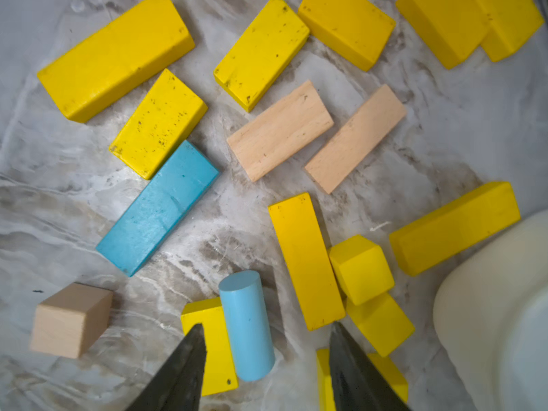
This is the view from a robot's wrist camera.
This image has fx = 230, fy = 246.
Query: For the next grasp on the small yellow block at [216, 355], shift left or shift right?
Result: left
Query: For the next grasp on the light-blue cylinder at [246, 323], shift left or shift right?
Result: left
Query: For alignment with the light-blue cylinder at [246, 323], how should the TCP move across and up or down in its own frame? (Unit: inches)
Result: left by 0.6 in, down by 1.6 in
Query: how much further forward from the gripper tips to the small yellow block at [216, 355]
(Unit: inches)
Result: 1.5 in
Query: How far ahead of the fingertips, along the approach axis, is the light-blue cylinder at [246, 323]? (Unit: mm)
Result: 37 mm
